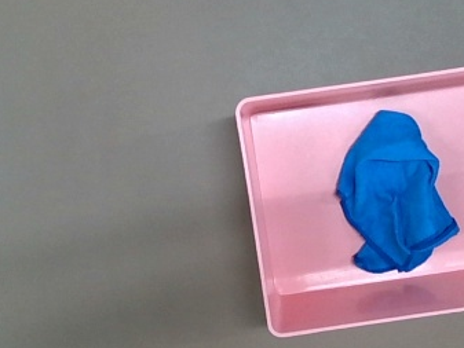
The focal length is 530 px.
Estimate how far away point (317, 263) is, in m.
0.63
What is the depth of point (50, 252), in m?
0.63
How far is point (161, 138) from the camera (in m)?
0.61
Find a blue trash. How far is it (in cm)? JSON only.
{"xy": [394, 191], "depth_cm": 59.6}
